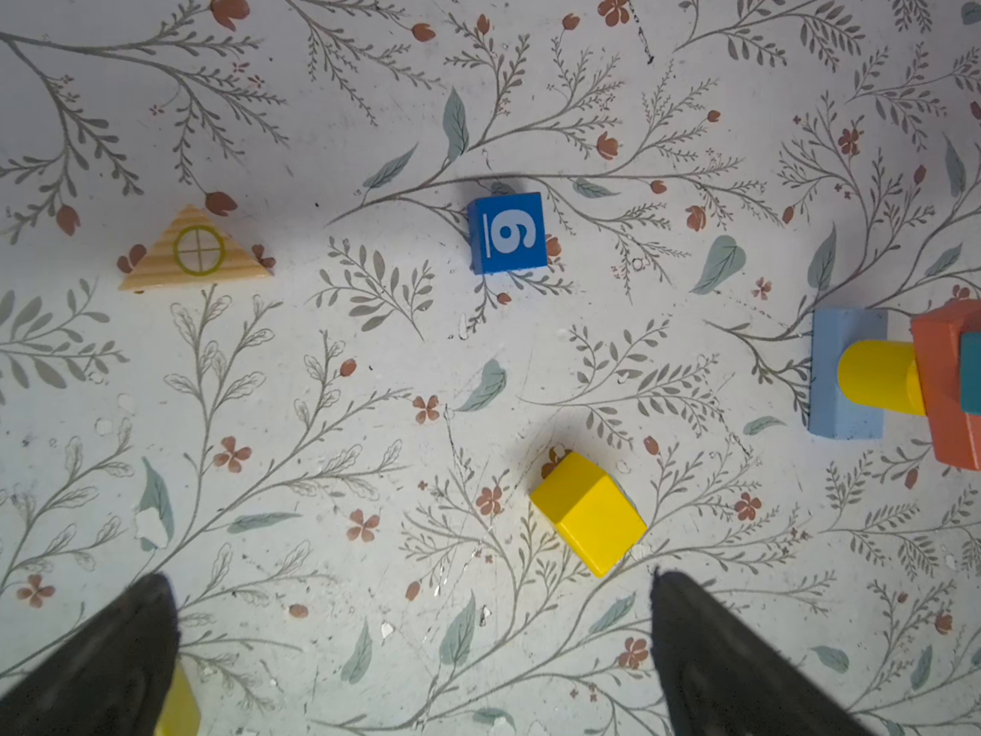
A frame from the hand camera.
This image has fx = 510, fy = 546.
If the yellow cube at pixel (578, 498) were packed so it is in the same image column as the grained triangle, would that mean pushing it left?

Yes

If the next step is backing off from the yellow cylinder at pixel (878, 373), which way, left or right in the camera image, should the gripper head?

Left

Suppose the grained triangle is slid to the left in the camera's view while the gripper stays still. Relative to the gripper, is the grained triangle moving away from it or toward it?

Away from it

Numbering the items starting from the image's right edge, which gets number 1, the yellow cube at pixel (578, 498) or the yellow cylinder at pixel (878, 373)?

The yellow cylinder

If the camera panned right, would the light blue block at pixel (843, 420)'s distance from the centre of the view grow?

No

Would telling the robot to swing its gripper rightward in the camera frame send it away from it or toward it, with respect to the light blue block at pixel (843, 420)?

Toward it

